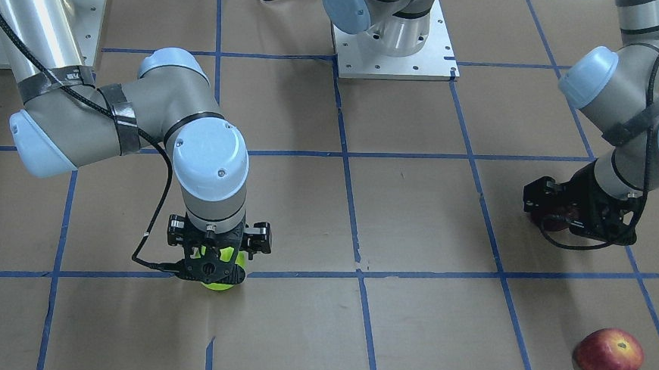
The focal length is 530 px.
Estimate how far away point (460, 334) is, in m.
0.824
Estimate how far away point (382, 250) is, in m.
0.891
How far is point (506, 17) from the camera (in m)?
1.186
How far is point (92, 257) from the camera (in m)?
0.861
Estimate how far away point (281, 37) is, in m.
1.114
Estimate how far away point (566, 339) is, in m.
0.827
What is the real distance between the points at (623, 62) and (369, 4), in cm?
37.8
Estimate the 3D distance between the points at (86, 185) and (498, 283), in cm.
71.6
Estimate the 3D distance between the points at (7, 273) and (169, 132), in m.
0.441
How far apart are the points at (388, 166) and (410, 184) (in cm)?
5.3
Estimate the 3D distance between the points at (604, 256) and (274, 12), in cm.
79.0
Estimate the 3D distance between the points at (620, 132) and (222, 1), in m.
0.813
